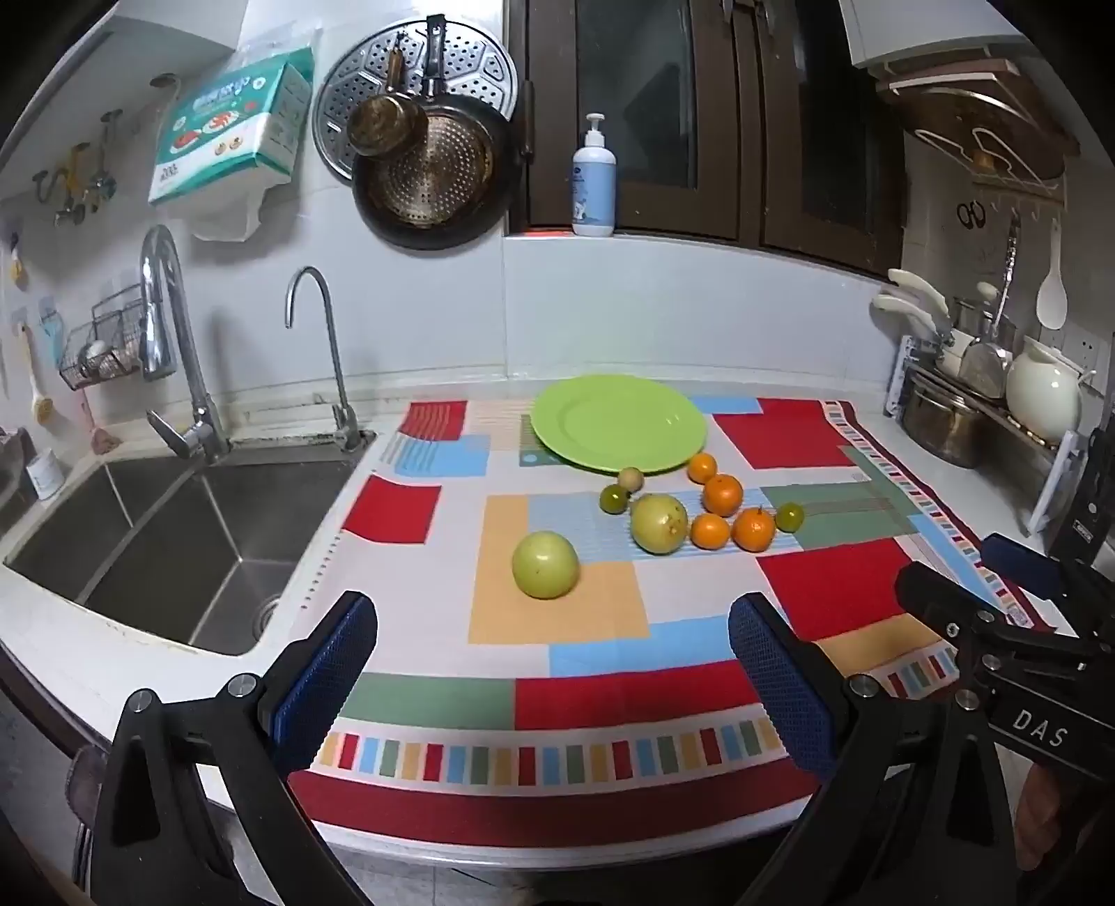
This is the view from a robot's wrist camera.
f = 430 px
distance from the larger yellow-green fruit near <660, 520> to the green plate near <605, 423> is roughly 0.24 m
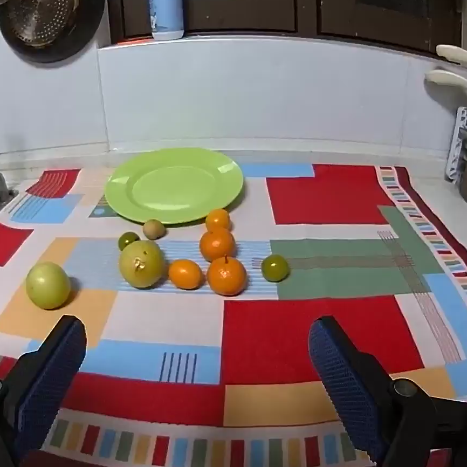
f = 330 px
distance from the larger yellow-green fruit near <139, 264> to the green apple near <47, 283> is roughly 0.10 m
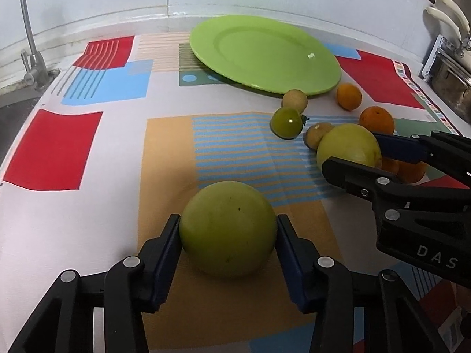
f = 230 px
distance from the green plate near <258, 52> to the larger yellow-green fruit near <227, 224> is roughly 0.29 m
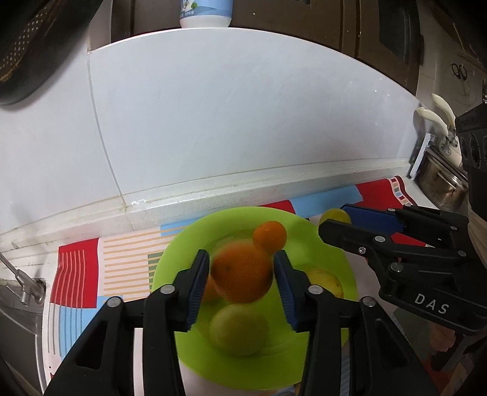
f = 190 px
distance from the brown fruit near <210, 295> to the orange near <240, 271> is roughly 0.09 m
